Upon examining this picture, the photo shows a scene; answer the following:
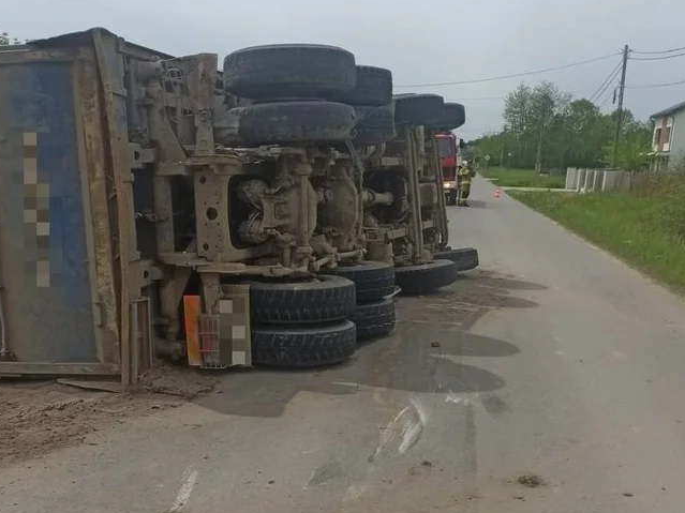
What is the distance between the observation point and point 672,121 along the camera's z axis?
5750 centimetres

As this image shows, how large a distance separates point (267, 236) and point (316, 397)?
4.79 ft

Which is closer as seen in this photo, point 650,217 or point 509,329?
point 509,329

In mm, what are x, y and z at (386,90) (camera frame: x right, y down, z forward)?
(456, -1728, 7685)

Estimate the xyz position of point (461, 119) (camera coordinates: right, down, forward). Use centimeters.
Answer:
(178, -206, 1114)

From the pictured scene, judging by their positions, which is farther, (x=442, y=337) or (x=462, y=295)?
(x=462, y=295)

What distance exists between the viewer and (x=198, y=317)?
5.50 metres

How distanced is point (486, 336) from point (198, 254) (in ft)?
10.0

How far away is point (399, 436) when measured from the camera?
4484mm

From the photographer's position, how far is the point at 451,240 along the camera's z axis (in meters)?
16.5

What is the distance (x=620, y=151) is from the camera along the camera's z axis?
56.4 m

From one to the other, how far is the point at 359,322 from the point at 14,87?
11.2 feet

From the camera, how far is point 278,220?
236 inches

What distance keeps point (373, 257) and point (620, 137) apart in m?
58.8

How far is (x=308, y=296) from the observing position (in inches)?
223

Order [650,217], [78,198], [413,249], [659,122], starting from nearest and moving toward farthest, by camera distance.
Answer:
[78,198]
[413,249]
[650,217]
[659,122]

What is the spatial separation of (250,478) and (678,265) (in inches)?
403

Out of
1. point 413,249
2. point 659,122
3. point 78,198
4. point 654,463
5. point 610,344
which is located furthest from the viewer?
point 659,122

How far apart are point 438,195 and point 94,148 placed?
661 centimetres

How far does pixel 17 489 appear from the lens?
3606 millimetres

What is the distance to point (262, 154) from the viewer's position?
581cm

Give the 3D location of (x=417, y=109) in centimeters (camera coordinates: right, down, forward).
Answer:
(93, -183, 920)

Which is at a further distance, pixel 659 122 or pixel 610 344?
pixel 659 122
